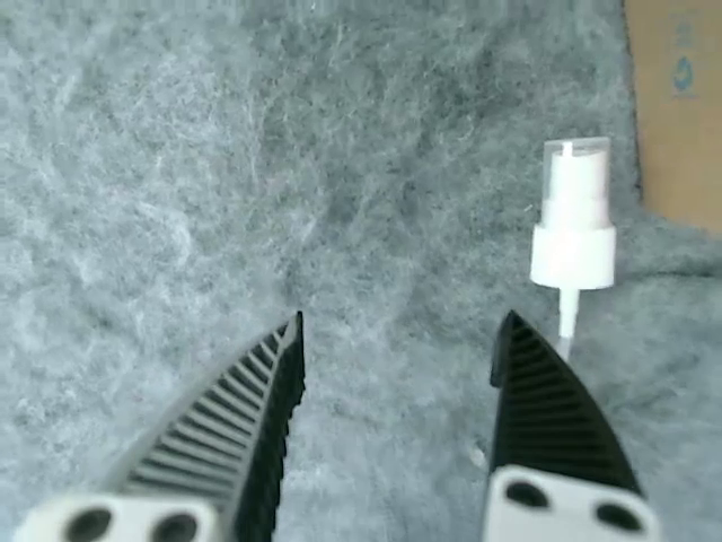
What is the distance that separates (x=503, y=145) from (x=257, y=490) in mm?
121

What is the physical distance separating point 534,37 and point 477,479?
0.146m

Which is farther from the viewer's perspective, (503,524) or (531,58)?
(531,58)

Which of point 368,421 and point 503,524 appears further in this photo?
point 368,421

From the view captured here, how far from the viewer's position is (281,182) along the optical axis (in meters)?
0.160

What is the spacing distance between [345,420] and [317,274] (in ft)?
0.172

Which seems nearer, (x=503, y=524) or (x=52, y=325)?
(x=503, y=524)

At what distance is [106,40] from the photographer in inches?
6.03

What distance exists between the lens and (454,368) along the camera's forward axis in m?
0.172

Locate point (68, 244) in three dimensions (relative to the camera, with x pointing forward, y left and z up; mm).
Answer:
(166, 95, 10)

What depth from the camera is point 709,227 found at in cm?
12.2

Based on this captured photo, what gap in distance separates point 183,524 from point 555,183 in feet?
0.419

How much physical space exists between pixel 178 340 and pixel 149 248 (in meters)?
0.032

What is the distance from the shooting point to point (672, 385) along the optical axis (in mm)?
172

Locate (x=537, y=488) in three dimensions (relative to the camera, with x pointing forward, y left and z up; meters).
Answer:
(0.076, -0.026, -0.032)

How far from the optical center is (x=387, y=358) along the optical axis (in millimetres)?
171

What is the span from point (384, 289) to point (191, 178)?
0.232ft

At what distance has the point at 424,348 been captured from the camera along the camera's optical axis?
0.171 meters

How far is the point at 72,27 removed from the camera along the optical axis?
153 mm

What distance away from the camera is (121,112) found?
157 mm

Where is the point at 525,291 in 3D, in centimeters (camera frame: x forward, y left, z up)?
(16.7, -5.4, -0.5)
